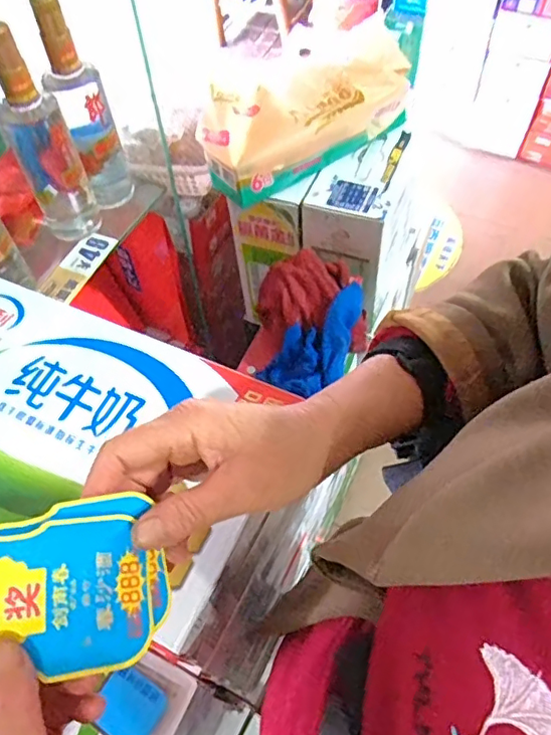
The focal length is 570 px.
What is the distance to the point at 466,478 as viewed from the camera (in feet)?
0.760

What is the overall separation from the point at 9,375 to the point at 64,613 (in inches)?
10.56

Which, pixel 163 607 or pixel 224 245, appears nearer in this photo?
pixel 163 607

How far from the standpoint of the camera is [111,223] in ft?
2.626

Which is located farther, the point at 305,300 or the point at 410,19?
the point at 410,19

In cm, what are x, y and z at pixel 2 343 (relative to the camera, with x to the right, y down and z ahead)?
(-23.4, -2.1, 48.8)

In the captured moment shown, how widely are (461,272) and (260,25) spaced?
1.553 m

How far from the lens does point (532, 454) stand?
0.223 meters

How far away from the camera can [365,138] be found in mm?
833

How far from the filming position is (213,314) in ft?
3.456

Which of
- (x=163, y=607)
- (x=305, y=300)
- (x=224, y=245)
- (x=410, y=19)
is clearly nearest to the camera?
(x=163, y=607)

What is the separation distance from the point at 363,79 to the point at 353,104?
3.5cm

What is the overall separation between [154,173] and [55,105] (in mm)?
214

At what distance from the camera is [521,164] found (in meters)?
1.911

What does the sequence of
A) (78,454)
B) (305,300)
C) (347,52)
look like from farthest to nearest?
(347,52) > (305,300) > (78,454)

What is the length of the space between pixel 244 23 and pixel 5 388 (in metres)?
2.525

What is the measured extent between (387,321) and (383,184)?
1.603ft

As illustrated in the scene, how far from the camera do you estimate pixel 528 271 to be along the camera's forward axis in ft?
1.248

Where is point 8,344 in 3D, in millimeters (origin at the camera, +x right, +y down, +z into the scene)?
(-228, -20, 487)

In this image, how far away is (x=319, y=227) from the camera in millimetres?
819

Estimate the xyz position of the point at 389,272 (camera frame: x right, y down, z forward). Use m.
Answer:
(0.208, -0.172, 1.054)

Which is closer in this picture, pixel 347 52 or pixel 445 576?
pixel 445 576

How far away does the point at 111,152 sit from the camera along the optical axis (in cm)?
74.2
